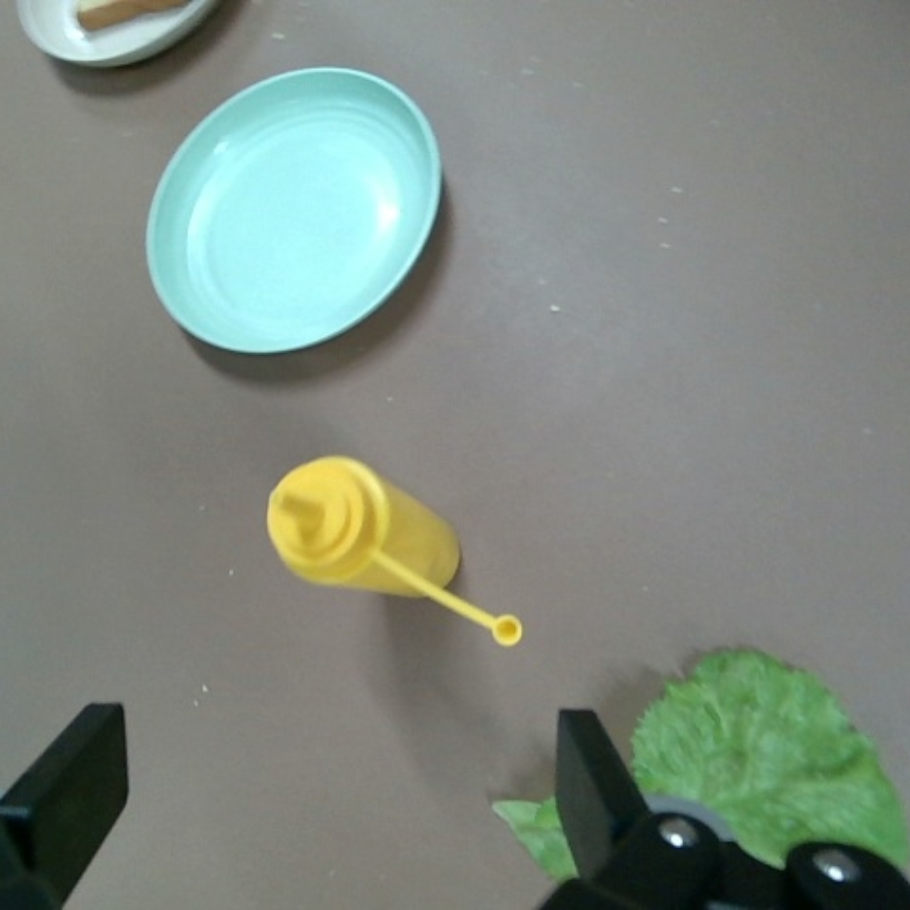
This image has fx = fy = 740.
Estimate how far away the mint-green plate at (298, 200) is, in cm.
46.0
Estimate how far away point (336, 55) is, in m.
0.51
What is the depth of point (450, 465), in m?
0.41
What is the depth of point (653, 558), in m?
0.37
